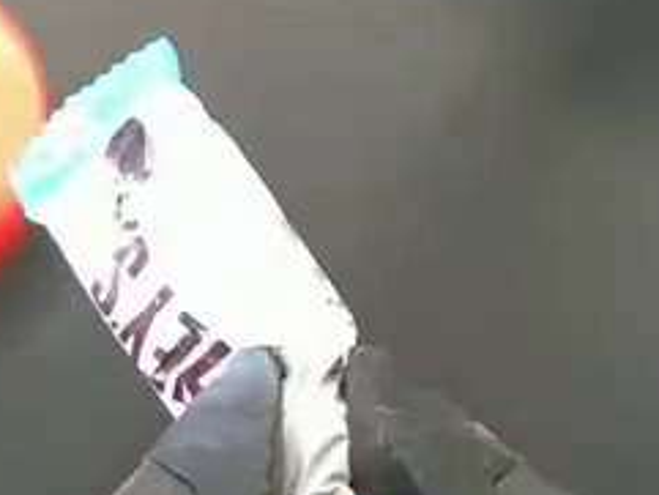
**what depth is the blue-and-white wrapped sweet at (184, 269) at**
11.6 centimeters

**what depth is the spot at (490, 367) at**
38.8 centimeters

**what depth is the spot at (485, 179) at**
43.1 centimeters

